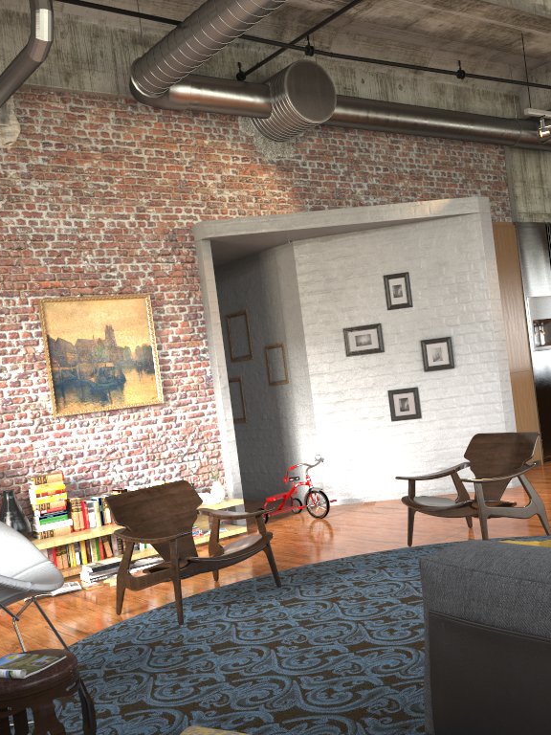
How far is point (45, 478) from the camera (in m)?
7.325
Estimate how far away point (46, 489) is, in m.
7.327
